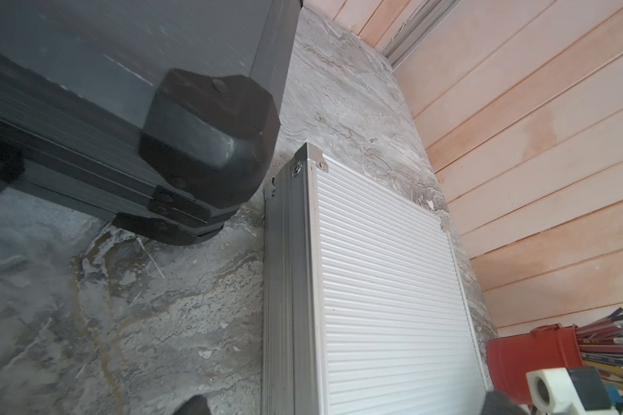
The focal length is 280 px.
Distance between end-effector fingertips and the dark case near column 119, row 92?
Something like 125 mm.
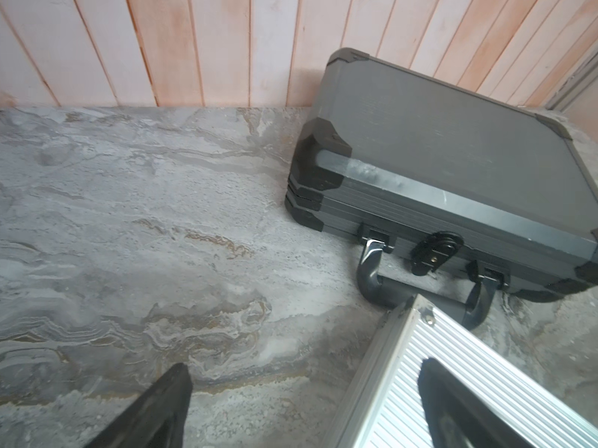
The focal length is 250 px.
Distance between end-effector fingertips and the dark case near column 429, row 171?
Something like 185 mm.
